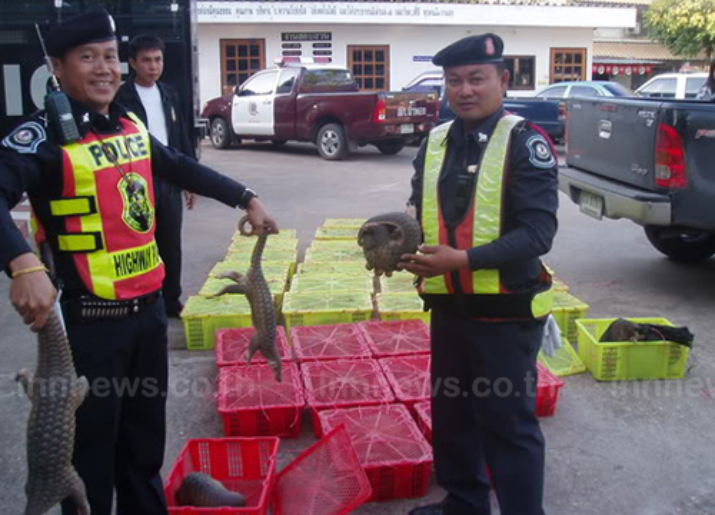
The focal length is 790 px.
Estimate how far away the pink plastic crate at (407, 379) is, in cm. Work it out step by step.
Endpoints: (378, 362), (430, 362)
Physical size ≈ 30.3 cm
Size in the image = 430 - 378 = 52 px
Depth = focal length · physical size / size in the image = 790 · 30.3 / 52 = 460.3 cm
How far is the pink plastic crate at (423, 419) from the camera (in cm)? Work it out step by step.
Endpoints: (426, 400), (428, 442)
Physical size ≈ 21.9 cm
Size in the image = √((428 - 426)² + (442 - 400)²) = 42 px
Depth = focal length · physical size / size in the image = 790 · 21.9 / 42 = 411.9 cm
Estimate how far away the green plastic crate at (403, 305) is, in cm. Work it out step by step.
Endpoints: (379, 313), (428, 313)
Physical size ≈ 35.6 cm
Size in the image = 428 - 379 = 49 px
Depth = focal length · physical size / size in the image = 790 · 35.6 / 49 = 574.0 cm
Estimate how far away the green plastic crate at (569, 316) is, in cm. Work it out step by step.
Endpoints: (570, 293), (570, 343)
Physical size ≈ 35.8 cm
Size in the image = 343 - 293 = 50 px
Depth = focal length · physical size / size in the image = 790 · 35.8 / 50 = 565.6 cm
